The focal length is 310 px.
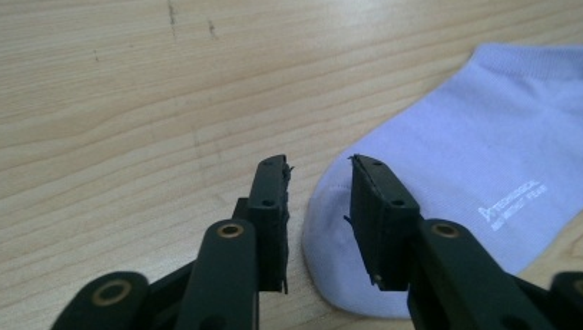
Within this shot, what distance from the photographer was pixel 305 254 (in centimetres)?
12.4

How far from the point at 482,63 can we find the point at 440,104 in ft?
0.123

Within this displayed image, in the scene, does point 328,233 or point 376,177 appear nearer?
point 376,177

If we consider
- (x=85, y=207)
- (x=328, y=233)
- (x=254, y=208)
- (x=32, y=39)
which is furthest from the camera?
(x=32, y=39)

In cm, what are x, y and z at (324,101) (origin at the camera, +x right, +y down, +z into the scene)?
(1.7, -3.2, 15.8)

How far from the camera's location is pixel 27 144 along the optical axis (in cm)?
14.1

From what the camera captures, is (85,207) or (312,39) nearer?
(85,207)

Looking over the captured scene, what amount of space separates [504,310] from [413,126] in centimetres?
11.1

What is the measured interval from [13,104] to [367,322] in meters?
0.190

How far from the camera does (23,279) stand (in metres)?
0.117

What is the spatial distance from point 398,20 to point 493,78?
63mm

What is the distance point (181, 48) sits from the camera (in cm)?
16.9

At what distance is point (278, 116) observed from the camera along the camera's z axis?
153 mm

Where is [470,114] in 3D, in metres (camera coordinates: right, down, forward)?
(0.087, -0.025, 0.152)

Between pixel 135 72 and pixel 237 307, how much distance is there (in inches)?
5.91

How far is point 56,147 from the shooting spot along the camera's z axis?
0.141 meters

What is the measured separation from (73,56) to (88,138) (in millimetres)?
54

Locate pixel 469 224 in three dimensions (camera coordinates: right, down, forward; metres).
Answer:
(0.072, 0.024, 0.127)

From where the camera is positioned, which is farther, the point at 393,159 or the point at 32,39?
the point at 32,39

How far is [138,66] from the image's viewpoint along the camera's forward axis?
162 mm

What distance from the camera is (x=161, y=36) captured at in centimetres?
17.2

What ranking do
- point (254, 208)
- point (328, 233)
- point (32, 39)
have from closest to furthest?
1. point (254, 208)
2. point (328, 233)
3. point (32, 39)

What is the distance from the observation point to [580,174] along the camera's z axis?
0.463 feet
